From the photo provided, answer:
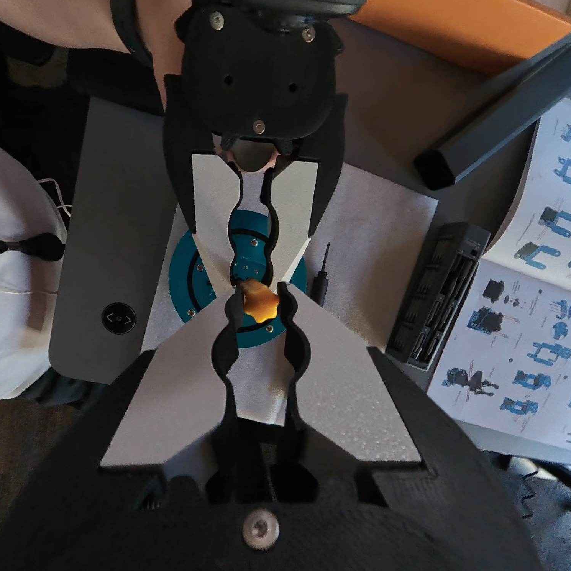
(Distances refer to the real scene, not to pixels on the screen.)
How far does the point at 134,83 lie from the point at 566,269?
53.0cm

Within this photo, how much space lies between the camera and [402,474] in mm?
60

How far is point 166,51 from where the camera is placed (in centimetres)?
18.7

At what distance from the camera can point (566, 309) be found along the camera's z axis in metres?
0.429

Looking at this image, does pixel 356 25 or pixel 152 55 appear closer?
pixel 152 55

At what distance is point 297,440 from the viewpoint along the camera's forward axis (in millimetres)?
69

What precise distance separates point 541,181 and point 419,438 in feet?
1.460

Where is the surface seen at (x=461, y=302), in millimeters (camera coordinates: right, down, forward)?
(221, 26, 407)

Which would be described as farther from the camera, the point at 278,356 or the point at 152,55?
the point at 278,356

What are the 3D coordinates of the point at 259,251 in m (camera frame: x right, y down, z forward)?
(-0.024, -0.027, 0.271)

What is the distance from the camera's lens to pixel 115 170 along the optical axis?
31.0 cm

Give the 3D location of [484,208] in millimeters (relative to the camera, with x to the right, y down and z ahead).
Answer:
(237, -89, 402)

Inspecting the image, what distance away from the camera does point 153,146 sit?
0.316m

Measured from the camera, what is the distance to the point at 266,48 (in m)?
0.149

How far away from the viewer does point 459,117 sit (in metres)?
0.386

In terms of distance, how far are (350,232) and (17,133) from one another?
0.439 m

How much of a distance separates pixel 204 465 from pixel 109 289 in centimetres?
30.5

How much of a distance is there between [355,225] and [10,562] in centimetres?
36.3

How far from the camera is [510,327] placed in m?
0.419

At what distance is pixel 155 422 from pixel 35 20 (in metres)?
0.349
